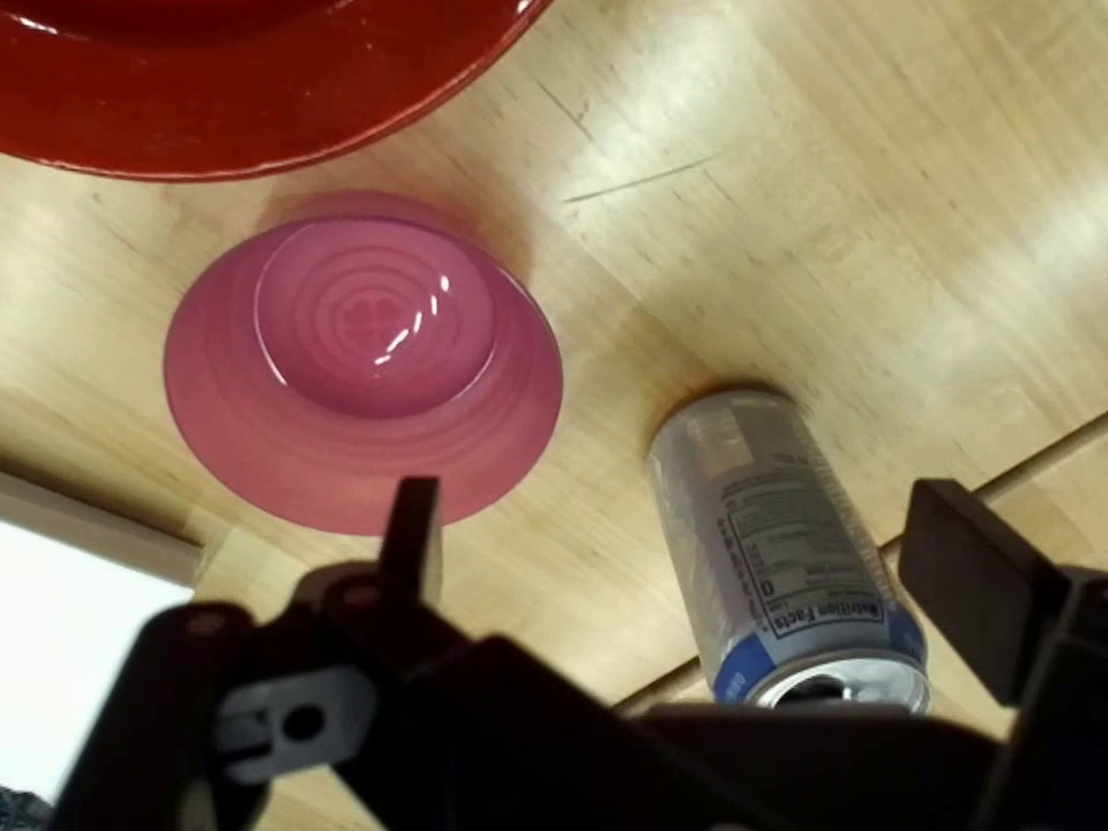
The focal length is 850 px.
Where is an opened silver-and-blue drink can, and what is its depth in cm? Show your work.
Location: (783, 544)
Edges: (682, 592), (870, 538)
Size in the image = sqrt((870 - 682)^2 + (592 - 538)^2) = 196 px
True size ≈ 6.1 cm
Depth = focal length * true size / size in the image = 850 * 6.1 / 196 = 26.5 cm
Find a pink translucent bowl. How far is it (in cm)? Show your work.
Location: (367, 346)
Edges: (234, 247), (490, 503)
Size in the image = sqrt((490 - 234)^2 + (503 - 247)^2) = 362 px
True size ≈ 11.5 cm
Depth = focal length * true size / size in the image = 850 * 11.5 / 362 = 27.0 cm
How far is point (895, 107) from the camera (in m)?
0.262
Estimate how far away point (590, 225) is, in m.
0.280
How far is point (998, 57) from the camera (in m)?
0.255
